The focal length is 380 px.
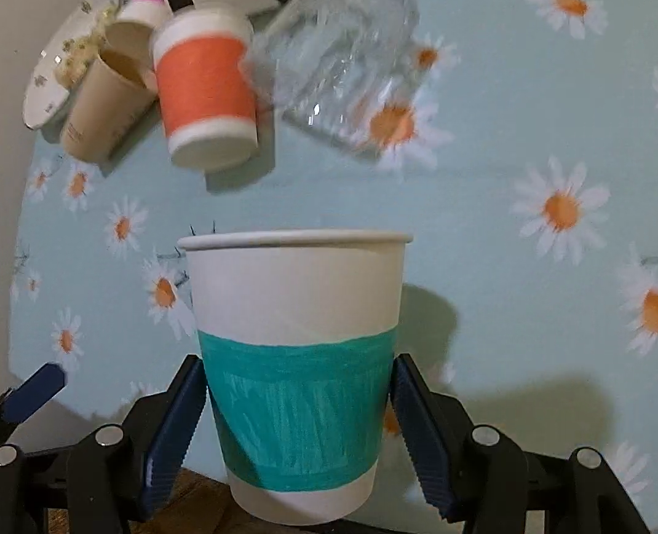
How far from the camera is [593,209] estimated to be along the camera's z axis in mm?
158

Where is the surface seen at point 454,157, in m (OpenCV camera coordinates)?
(0.068, -0.058, 0.189)

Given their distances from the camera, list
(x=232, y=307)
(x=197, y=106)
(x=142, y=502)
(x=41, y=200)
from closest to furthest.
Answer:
(x=142, y=502)
(x=232, y=307)
(x=197, y=106)
(x=41, y=200)

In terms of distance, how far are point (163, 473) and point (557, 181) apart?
20.5cm

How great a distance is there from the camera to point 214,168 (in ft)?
0.77

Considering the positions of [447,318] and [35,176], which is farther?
[35,176]

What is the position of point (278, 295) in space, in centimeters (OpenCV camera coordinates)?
(-1.2, 0.7, 8.7)

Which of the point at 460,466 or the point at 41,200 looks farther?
the point at 41,200

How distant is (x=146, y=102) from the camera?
0.842 ft

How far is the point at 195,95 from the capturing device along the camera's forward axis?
188 mm

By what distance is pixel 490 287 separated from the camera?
176 mm

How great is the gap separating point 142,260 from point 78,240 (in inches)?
4.11

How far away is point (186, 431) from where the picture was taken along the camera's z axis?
9.0 centimetres

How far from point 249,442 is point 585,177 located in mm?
195

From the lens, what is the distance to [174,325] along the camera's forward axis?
0.24 meters

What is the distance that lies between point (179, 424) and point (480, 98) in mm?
209

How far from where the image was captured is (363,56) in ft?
0.68

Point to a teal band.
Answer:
[297, 373]
